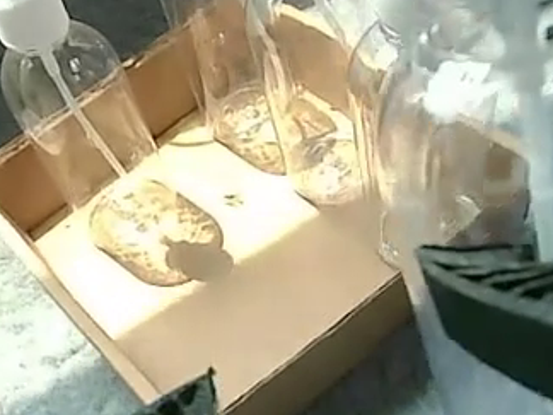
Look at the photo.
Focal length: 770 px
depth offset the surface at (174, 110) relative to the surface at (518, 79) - 23.8 centimeters
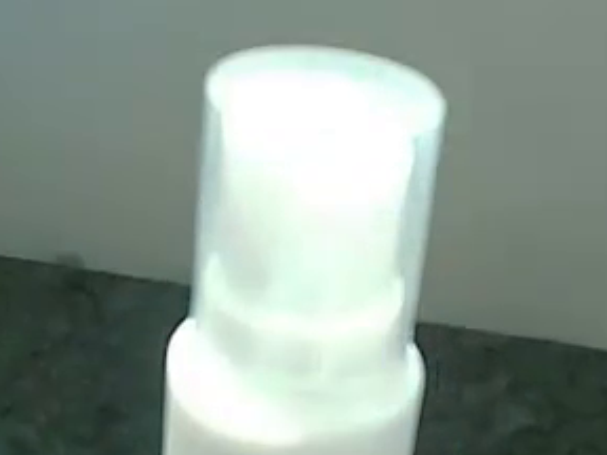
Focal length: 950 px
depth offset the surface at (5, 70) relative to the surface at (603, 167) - 4.5 centimeters
